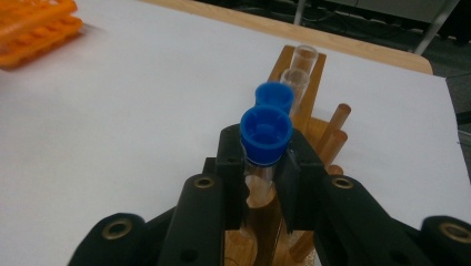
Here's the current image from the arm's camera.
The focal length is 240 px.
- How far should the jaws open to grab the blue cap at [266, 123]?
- approximately 1.7 cm
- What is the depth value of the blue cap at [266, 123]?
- approximately 8.6 cm
